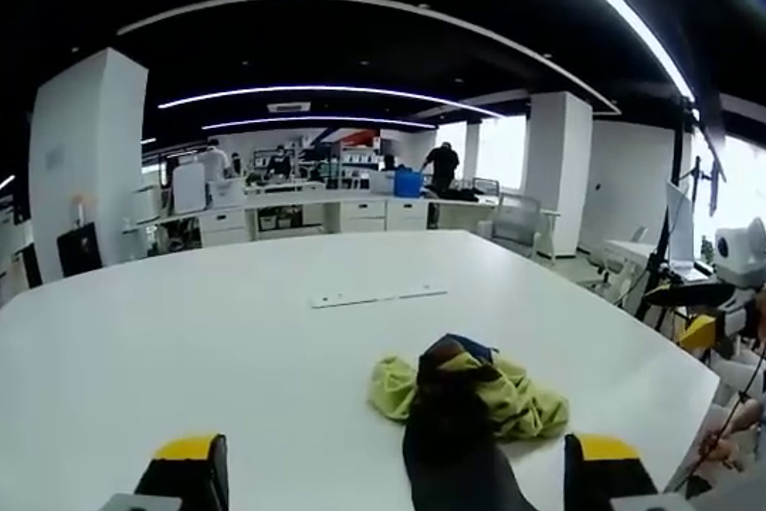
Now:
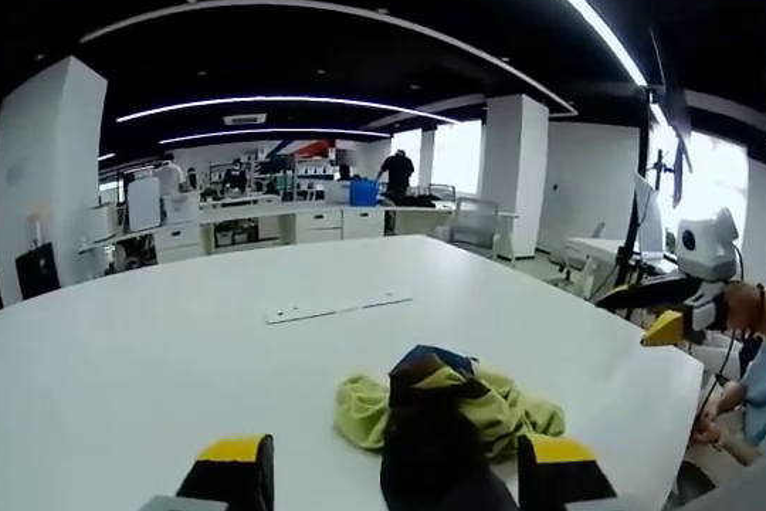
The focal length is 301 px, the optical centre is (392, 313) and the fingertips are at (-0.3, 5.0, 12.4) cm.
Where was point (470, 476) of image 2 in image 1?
[477, 449]
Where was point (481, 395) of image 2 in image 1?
[493, 379]
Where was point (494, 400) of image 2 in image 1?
[504, 385]
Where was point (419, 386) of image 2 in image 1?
[442, 368]
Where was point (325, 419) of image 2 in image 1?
[359, 393]
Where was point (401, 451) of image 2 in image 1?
[422, 423]
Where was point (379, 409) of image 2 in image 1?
[407, 386]
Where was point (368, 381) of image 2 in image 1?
[400, 362]
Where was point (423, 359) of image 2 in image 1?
[448, 346]
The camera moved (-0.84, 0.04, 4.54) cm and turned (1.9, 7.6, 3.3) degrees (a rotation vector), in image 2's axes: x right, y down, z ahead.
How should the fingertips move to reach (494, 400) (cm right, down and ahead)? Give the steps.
In image 1: (504, 385)
Lens distortion: too large to triangulate
Depth ≈ 24.1 cm
Right of the camera ≈ 8.8 cm
Down from the camera ≈ 7.6 cm
From the fingertips = (right, down, depth) − fingertips = (8.8, 7.6, 24.1) − (-0.3, 5.0, 12.4) = (9.1, 2.6, 11.7) cm
Between the fingers? no
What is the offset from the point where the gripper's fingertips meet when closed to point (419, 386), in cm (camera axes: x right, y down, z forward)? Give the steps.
In image 1: (442, 368)
Lens distortion: too large to triangulate
Depth ≈ 25.9 cm
Right of the camera ≈ 2.4 cm
Down from the camera ≈ 6.5 cm
From the fingertips = (right, down, depth) − fingertips = (2.4, 6.5, 25.9) − (-0.3, 5.0, 12.4) = (2.7, 1.5, 13.5) cm
Between the fingers? no
